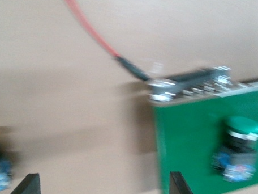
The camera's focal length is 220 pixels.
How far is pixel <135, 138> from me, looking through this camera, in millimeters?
From the viewpoint of this photo, pixel <135, 138> is 339 mm away.
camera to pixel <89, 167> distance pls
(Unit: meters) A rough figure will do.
From the lens, pixel <89, 167> is about 0.33 m away.
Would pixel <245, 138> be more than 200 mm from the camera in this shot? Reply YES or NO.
YES
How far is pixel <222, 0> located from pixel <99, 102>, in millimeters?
The real-world distance between pixel <222, 0> and pixel <99, 102> is approximately 229 mm.
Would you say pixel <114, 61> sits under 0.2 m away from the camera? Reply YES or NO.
NO
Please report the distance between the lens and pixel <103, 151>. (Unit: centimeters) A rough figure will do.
The camera is separated from pixel <103, 151> by 33 cm.
